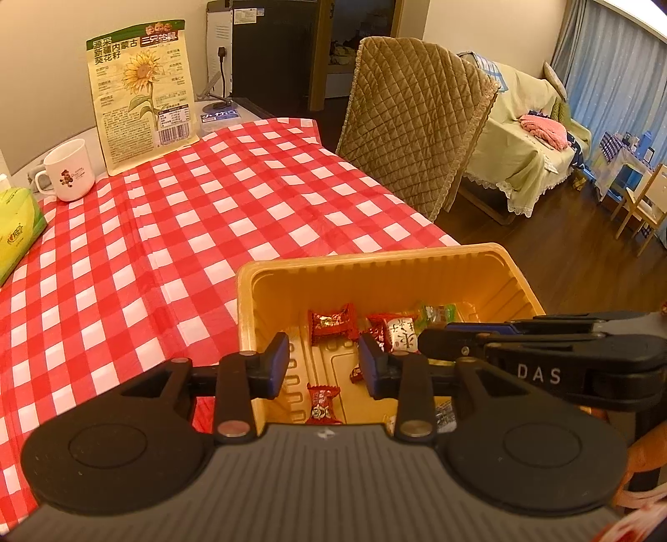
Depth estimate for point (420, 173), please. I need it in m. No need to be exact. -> 0.83 meters
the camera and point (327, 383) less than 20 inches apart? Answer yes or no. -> yes
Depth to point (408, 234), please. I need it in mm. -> 406 millimeters
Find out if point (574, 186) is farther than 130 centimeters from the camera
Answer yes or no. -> yes
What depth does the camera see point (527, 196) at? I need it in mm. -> 1503 millimeters
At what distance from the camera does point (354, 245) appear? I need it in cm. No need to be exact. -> 37 centimeters
